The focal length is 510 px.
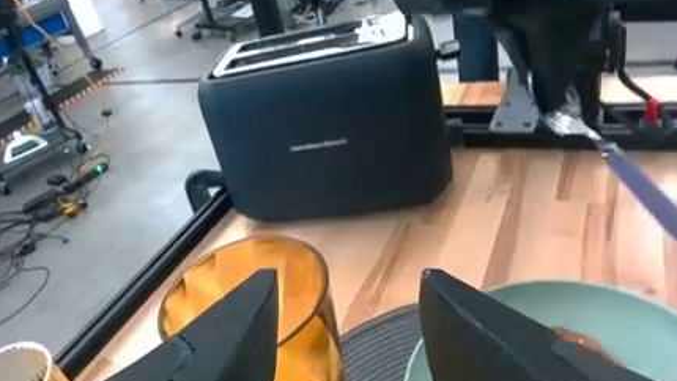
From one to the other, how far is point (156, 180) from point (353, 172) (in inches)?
92.79

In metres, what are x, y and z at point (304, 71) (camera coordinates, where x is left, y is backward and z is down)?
(0.031, -0.464, -0.107)

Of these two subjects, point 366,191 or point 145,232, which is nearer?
point 366,191

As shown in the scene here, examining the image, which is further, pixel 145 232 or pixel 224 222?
pixel 145 232

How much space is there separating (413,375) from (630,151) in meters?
0.367

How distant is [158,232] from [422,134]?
196.8cm

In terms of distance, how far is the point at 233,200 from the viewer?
1.866 feet

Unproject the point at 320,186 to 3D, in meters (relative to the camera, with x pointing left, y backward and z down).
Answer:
(0.020, -0.531, -0.004)

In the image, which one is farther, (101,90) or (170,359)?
(101,90)

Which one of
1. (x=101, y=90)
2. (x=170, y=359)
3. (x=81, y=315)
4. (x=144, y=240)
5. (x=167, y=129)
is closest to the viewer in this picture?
(x=170, y=359)

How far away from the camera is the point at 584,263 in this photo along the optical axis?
437 mm

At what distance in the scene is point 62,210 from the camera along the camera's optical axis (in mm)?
2582

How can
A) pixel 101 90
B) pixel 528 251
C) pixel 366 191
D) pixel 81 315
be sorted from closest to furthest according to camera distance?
pixel 528 251 < pixel 366 191 < pixel 81 315 < pixel 101 90

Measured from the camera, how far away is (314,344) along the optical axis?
0.240 metres

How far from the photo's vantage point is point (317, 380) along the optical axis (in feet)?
0.831

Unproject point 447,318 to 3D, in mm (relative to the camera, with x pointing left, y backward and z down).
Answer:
(-19, -89, 22)

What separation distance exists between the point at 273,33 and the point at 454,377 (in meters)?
2.875

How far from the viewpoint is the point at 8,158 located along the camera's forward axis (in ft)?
10.078

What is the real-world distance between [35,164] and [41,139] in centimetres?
16.9

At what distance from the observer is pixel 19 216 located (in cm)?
263.2

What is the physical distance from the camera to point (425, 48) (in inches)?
18.35

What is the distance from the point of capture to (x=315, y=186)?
0.532m

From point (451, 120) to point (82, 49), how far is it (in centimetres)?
483.7
